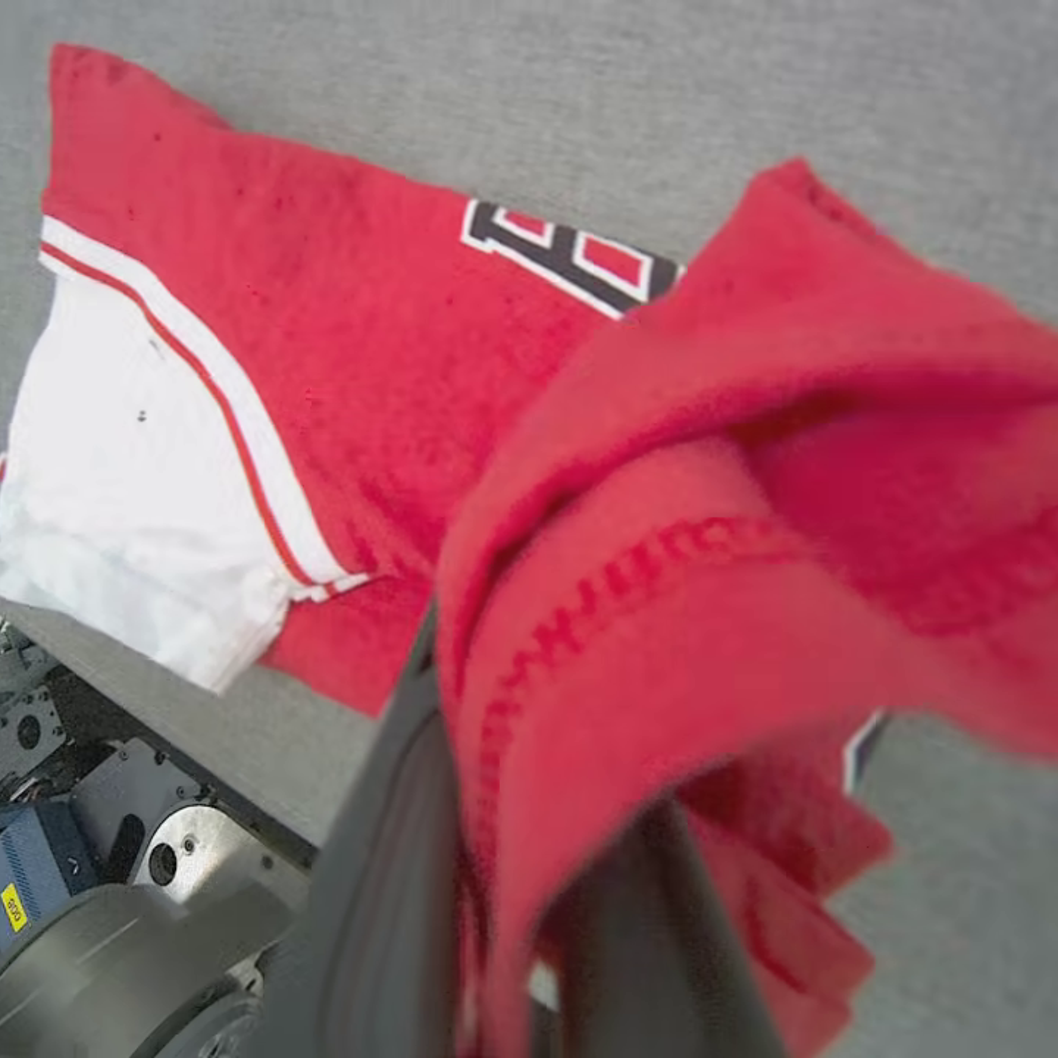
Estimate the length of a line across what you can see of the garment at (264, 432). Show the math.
Real span ≈ 16.2 cm
Edge pixels: (175, 673), (364, 163)
Span in the image = √((364 − 175)² + (673 − 163)²) = 544 px
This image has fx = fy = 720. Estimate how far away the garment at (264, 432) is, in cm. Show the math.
Distance = focal length × real span / span in the image = 720 × 16.2 / 544 = 21.4 cm
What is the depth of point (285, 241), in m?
0.20
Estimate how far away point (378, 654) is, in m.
0.20
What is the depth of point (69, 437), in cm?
23.8
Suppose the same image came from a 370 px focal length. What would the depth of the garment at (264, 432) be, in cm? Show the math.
Distance = focal length × real span / span in the image = 370 × 16.2 / 544 = 11.0 cm
